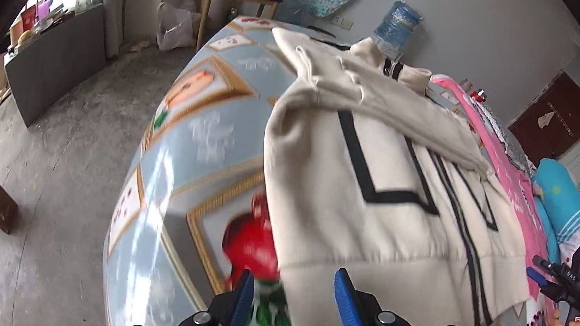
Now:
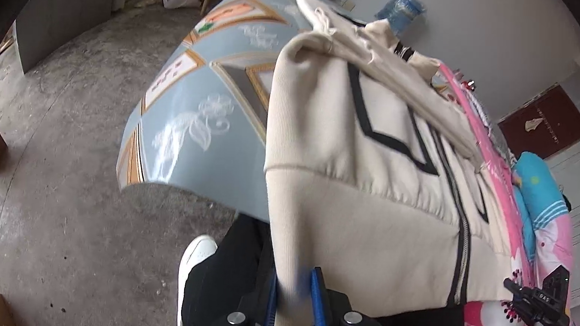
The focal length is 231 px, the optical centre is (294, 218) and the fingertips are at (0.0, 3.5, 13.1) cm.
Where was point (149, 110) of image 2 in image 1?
[110, 260]
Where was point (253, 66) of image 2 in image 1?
[196, 207]
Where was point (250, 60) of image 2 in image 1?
[194, 192]
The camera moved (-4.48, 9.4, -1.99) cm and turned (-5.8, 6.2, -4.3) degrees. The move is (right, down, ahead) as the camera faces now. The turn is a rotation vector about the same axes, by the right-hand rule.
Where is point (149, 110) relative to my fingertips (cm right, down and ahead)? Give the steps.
Match in image 1: (110, 260)
Lens distortion: too large to triangulate
Depth by eye ≈ 14.1 cm
Right of the camera ≈ -11.4 cm
Down from the camera ≈ -8.5 cm
From the fingertips = (right, down, depth) - fingertips = (-11.4, -8.5, 14.1) - (0.0, 3.5, 13.1) = (-11.4, -12.0, 1.0) cm
Between the fingers? no
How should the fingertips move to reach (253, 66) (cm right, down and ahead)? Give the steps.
Match in image 1: (196, 207)
Lens distortion: too large to triangulate
Depth by eye ≈ 15.3 cm
Right of the camera ≈ -3.3 cm
Down from the camera ≈ -12.1 cm
From the fingertips = (right, down, depth) - fingertips = (-3.3, -12.1, 15.3) - (0.0, 3.5, 13.1) = (-3.3, -15.6, 2.2) cm
Between the fingers? no
